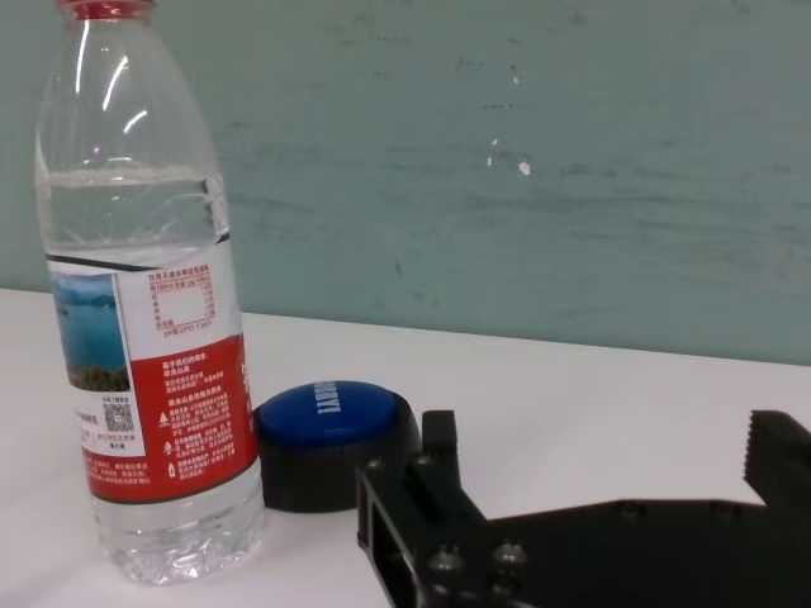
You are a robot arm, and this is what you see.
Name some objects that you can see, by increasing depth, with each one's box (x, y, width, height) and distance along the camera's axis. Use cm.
clear plastic water bottle: [35, 0, 229, 584], 25.6 cm
blue push button: [257, 381, 140, 67], 34.6 cm

